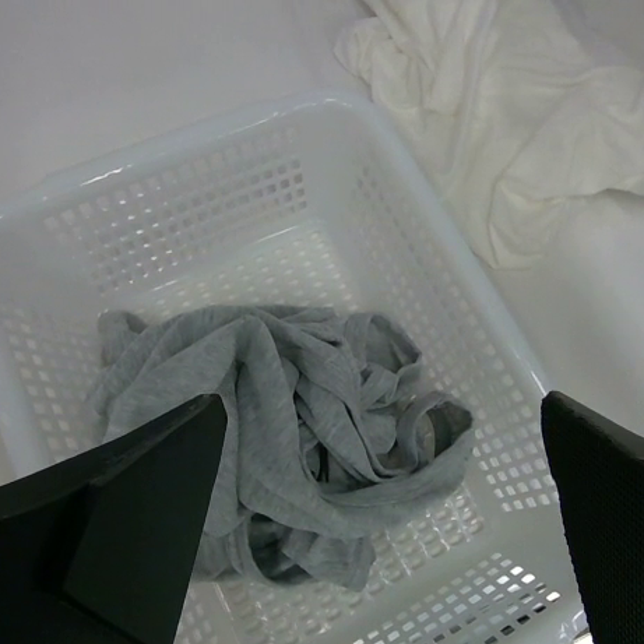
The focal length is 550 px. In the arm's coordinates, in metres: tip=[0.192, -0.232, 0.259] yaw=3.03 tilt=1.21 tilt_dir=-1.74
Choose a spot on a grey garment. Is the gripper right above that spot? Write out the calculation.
Grey garment: pixel (334, 453)
Where the gripper would land: (338, 466)
Offset right in the image ≈ -0.003 m
Offset up in the image ≈ 0.007 m
Image right, in the arm's axes = (cos(yaw), sin(yaw)) = (cos(3.03), sin(3.03)) = (-0.994, 0.111)
Image up, in the arm's axes = (-sin(yaw), cos(yaw)) = (-0.111, -0.994)
Move = offset right × image right + offset up × image up = -0.003 × (-0.994, 0.111) + 0.007 × (-0.111, -0.994) = (0.002, -0.007) m
Goal = tip + move = (0.192, -0.232) + (0.002, -0.007) = (0.194, -0.239) m
Distance to move = √(0.002² + (-0.007)²) = 0.007 m
Lined up (within 0.02 m)? 0.007 < 0.02, so yes
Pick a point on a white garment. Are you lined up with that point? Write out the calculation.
White garment: pixel (530, 115)
Where the gripper would land: (338, 466)
Offset right in the image ≈ 0.153 m
Offset up in the image ≈ 0.286 m
Image right, in the arm's axes = (cos(yaw), sin(yaw)) = (cos(3.03), sin(3.03)) = (-0.994, 0.111)
Image up, in the arm's axes = (-sin(yaw), cos(yaw)) = (-0.111, -0.994)
Move = offset right × image right + offset up × image up = 0.153 × (-0.994, 0.111) + 0.286 × (-0.111, -0.994) = (-0.184, -0.267) m
Goal = tip + move = (0.192, -0.232) + (-0.184, -0.267) = (0.008, -0.499) m
Distance to move = √((-0.184)² + (-0.267)²) = 0.324 m
Lined up (within 0.02 m)? 0.324 ≥ 0.02, so no
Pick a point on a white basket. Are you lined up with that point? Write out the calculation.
White basket: pixel (298, 201)
Where the gripper would land: (338, 466)
Offset right in the image ≈ -0.031 m
Offset up in the image ≈ 0.192 m
Image right, in the arm's axes = (cos(yaw), sin(yaw)) = (cos(3.03), sin(3.03)) = (-0.994, 0.111)
Image up, in the arm's axes = (-sin(yaw), cos(yaw)) = (-0.111, -0.994)
Move = offset right × image right + offset up × image up = -0.031 × (-0.994, 0.111) + 0.192 × (-0.111, -0.994) = (0.010, -0.194) m
Goal = tip + move = (0.192, -0.232) + (0.010, -0.194) = (0.202, -0.426) m
Distance to move = √(0.010² + (-0.194)²) = 0.194 m
Lined up (within 0.02 m)? 0.194 ≥ 0.02, so no
